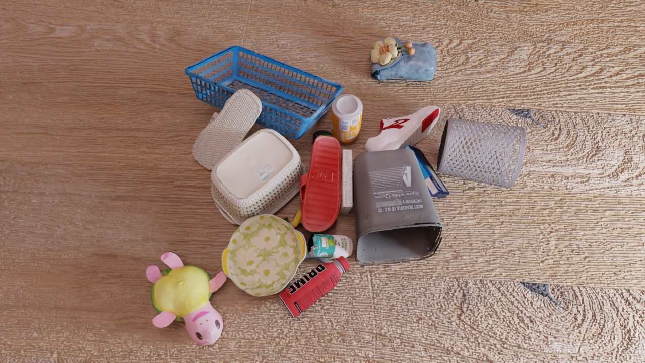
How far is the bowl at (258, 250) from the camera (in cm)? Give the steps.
Edges: (284, 220), (242, 290)
Physical size across the view ≈ 19.4 cm
Size in the image = √((284 - 242)² + (290 - 220)²) = 82 px
Focal length ≈ 460 px
Depth = focal length · physical size / size in the image = 460 · 19.4 / 82 = 108.8 cm
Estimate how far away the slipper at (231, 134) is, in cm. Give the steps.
Edges: (258, 96), (195, 160)
Physical size across the view ≈ 22.8 cm
Size in the image = √((258 - 195)² + (160 - 96)²) = 90 px
Depth = focal length · physical size / size in the image = 460 · 22.8 / 90 = 116.5 cm
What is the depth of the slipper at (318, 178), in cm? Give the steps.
Edges: (320, 135), (320, 232)
Physical size across the view ≈ 24.4 cm
Size in the image = 232 - 135 = 97 px
Depth = focal length · physical size / size in the image = 460 · 24.4 / 97 = 115.7 cm
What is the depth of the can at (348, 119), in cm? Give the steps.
Edges: (346, 94), (346, 144)
Physical size across the view ≈ 13.3 cm
Size in the image = 144 - 94 = 50 px
Depth = focal length · physical size / size in the image = 460 · 13.3 / 50 = 122.4 cm
